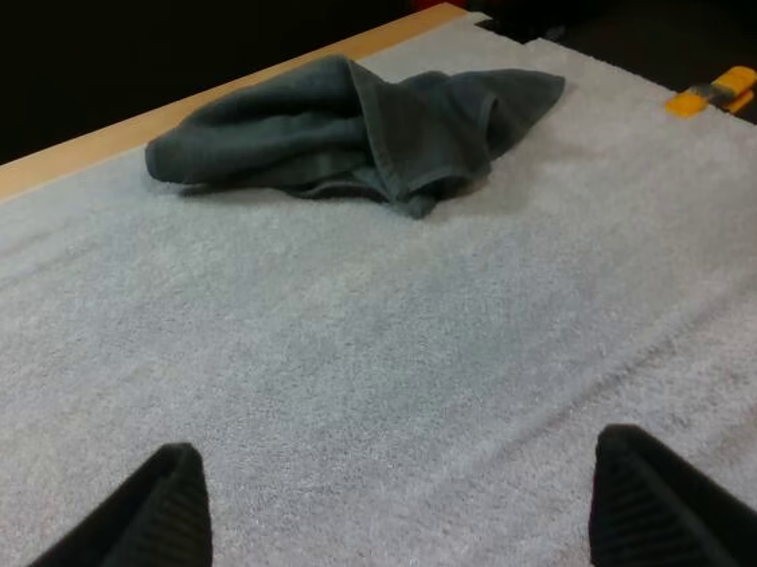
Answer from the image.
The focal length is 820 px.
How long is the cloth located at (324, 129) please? About 0.268 meters.
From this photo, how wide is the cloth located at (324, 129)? About 0.100 meters.
